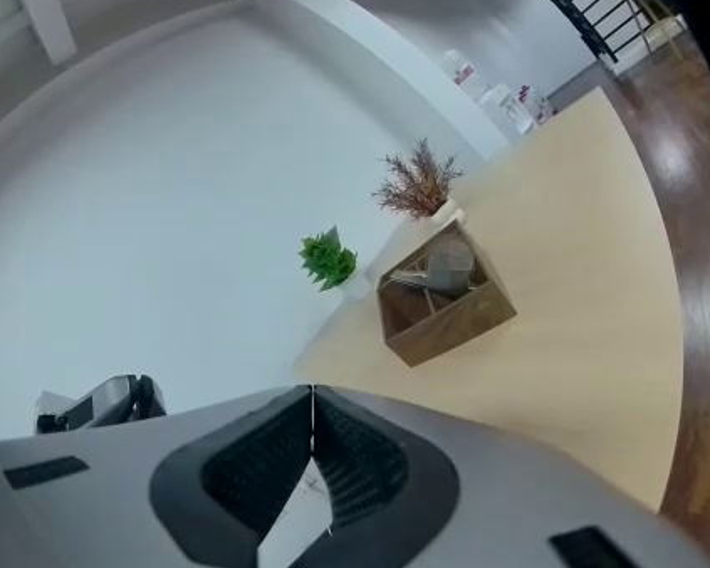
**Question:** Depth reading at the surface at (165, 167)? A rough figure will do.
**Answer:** 84 centimetres

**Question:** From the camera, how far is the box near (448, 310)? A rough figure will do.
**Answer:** 36 centimetres

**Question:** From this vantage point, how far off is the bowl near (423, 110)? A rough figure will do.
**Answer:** not found

